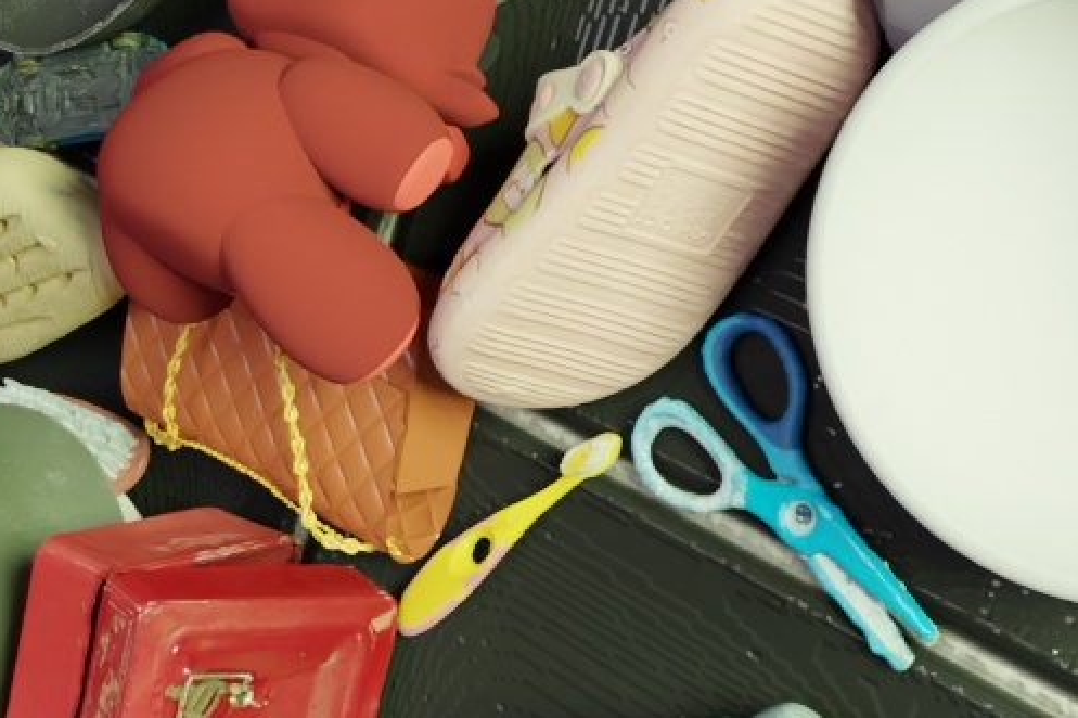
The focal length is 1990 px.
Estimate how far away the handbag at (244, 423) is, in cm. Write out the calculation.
Opposite edges: (125, 403), (474, 403)
Actual size ≈ 14.4 cm
Size in pixels = 474 - 125 = 349 px
Depth = focal length × actual size / size in pixels = 1990 × 14.4 / 349 = 82.1 cm
